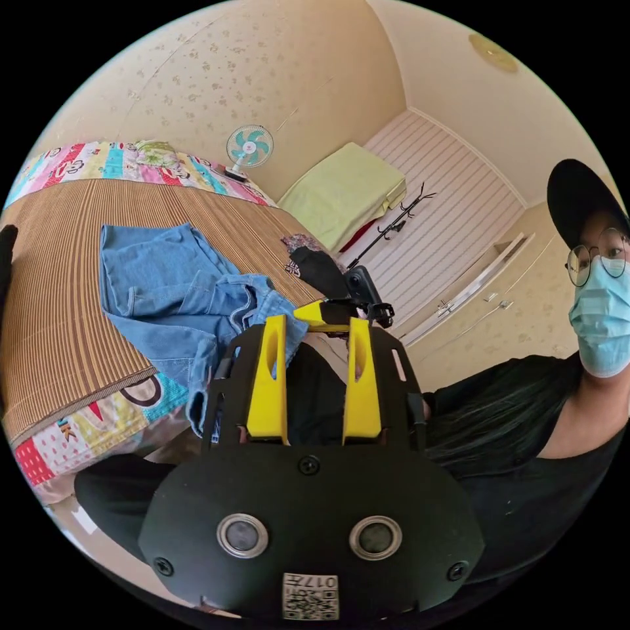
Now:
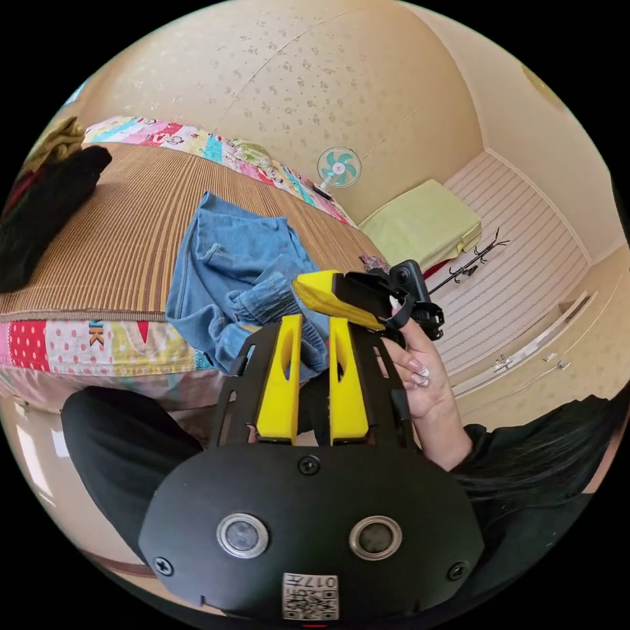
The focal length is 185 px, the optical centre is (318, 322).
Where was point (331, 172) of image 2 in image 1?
[242, 152]
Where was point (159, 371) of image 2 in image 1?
[123, 437]
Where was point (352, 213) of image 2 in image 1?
[270, 191]
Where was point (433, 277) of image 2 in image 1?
[362, 239]
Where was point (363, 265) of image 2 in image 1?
[285, 248]
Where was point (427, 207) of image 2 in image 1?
[348, 170]
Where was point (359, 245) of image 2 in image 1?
[280, 225]
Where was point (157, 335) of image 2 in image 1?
[107, 409]
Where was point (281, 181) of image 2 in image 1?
[187, 176]
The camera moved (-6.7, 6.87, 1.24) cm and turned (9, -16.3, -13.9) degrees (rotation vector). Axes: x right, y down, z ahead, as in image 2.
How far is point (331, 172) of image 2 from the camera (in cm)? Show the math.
Same point in image 1: (242, 152)
Lens distortion: too large to triangulate
Depth by eye: about 127.4 cm
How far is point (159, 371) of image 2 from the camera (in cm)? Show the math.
Same point in image 1: (123, 437)
Lens distortion: too large to triangulate
Depth by eye: about 20.8 cm
